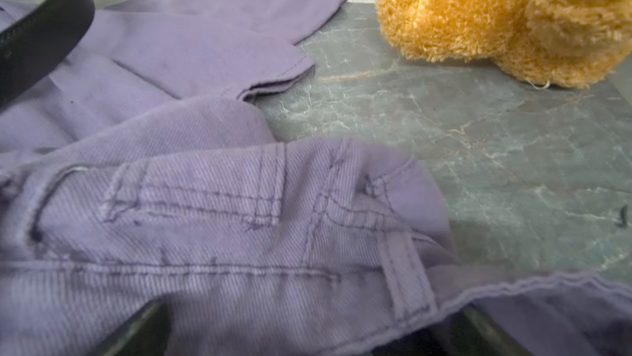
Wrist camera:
Input: How far must the end effector travel sideways and vertically to aim directly at the purple waistband @ (x=228, y=276)? A rough figure will do. Answer in a sentence.
Output: Shift it 30 millimetres left and 8 millimetres up.
Input: distance from camera to the purple waistband @ (x=228, y=276)? A rough figure will do. Tell me briefly.
Output: Looks like 98 millimetres.
